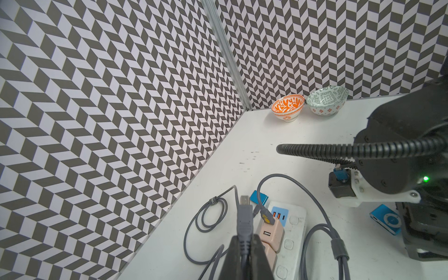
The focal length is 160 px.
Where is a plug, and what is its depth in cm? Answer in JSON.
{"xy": [271, 231], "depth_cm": 26.2}
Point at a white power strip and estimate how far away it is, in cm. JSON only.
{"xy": [288, 256], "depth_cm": 27.4}
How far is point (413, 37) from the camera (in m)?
0.407
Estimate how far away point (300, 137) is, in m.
0.484
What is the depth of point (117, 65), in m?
0.386
